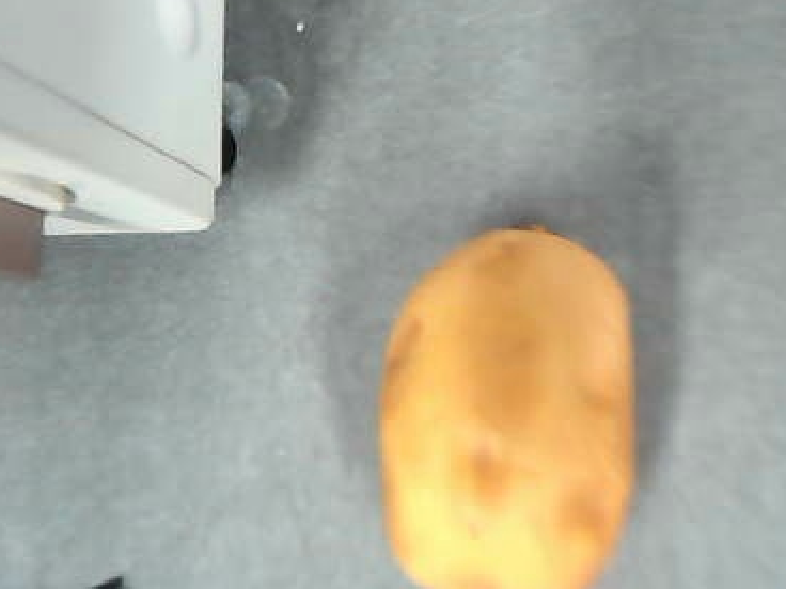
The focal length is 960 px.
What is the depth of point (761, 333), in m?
0.26
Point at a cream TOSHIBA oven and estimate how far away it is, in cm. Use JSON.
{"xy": [1, 58], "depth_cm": 17.1}
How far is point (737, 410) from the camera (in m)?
0.26
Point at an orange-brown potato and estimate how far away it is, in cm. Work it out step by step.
Position in the image: (509, 423)
Opposite edges: (379, 425), (633, 425)
Size in the image = 633 − 379 = 254 px
True size ≈ 6.2 cm
Distance = focal length × true size ÷ size in the image = 960 × 6.2 ÷ 254 = 23.4 cm
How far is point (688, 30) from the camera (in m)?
0.26
